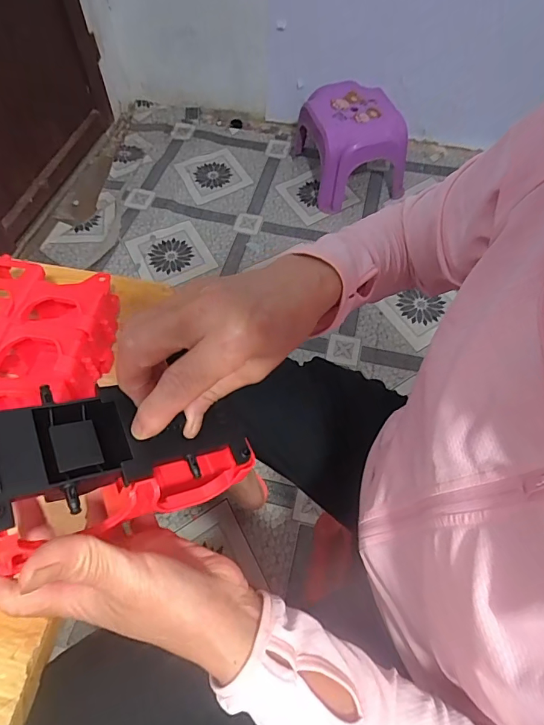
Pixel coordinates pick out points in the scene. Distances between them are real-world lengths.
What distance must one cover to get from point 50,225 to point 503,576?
153.8 centimetres

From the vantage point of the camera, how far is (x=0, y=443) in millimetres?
219

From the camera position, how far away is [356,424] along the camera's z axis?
60.5cm

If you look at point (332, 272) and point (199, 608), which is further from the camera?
point (332, 272)

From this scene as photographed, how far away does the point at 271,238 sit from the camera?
1.410m

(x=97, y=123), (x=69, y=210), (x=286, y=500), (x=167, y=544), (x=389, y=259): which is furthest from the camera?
(x=97, y=123)

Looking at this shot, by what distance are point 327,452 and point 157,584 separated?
0.406 metres

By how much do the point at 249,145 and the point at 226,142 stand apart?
0.088 m

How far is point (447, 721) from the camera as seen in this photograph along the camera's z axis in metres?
0.264

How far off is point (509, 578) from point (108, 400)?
0.747 feet

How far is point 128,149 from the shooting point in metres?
1.628

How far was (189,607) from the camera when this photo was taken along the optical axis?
219 millimetres

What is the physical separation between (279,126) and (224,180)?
1.147 ft

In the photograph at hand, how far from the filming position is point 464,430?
0.253 meters

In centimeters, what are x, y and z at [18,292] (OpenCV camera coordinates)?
(-24.7, -6.8, 43.4)

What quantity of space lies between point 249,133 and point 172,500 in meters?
1.684

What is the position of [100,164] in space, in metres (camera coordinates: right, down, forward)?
(-0.616, -0.709, 1.600)

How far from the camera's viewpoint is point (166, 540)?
27.8 cm

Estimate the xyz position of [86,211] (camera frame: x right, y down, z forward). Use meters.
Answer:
(-0.595, -0.485, 1.430)

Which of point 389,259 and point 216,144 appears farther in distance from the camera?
point 216,144

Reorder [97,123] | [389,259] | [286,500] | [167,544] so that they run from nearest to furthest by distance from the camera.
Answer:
1. [167,544]
2. [389,259]
3. [286,500]
4. [97,123]

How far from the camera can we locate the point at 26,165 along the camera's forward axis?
59.72 inches
